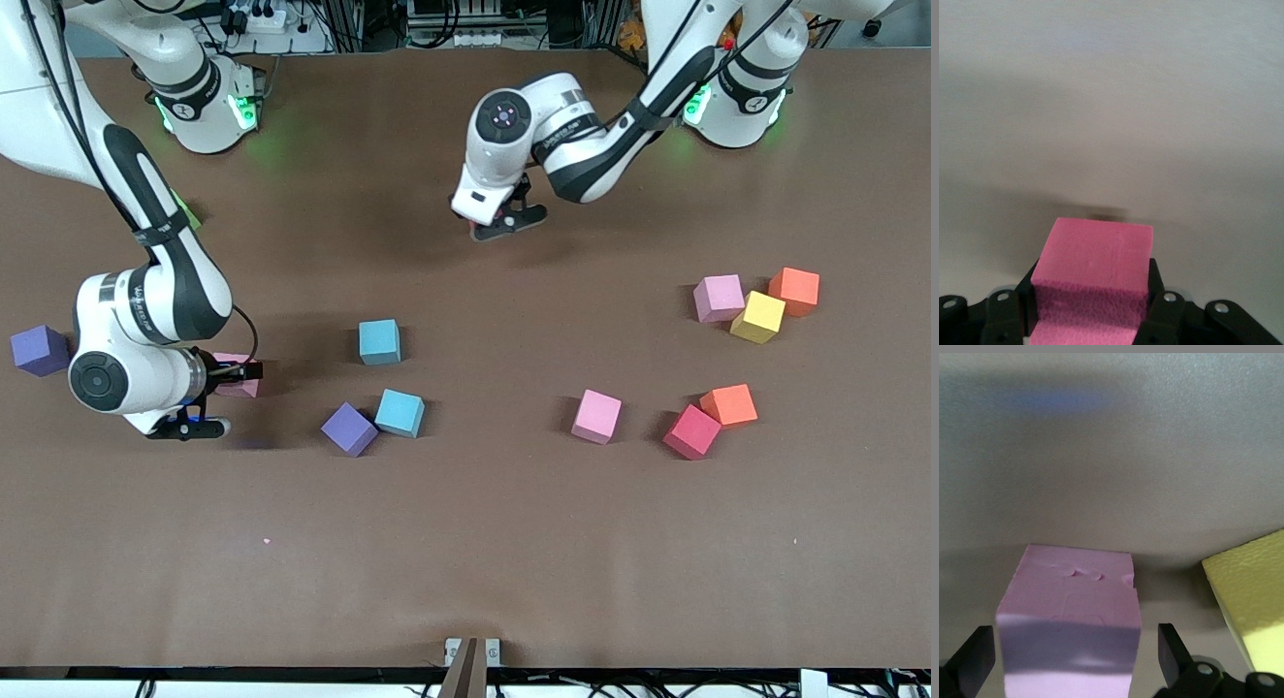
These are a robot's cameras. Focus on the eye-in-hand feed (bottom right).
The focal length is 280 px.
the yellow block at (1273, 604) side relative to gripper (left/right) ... right
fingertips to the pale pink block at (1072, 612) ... 0.047 m
